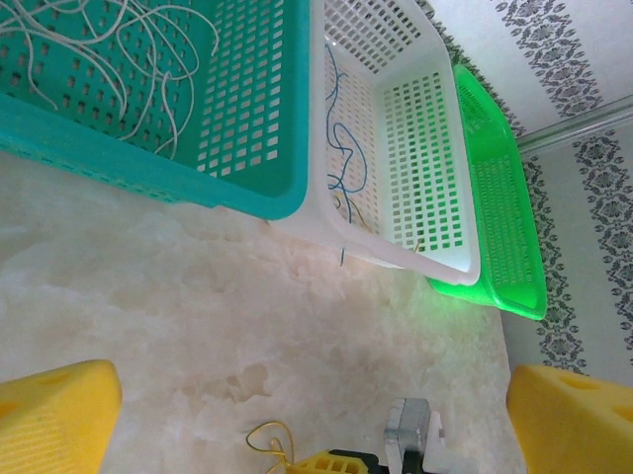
In the wrist camera view, aligning the jaws with the teal basket at (240,158) takes a move of 5.1 centimetres to the left and 0.4 centimetres up.
Measured along the approach axis, the fingertips are short of the teal basket at (240,158) by 20.0 centimetres.
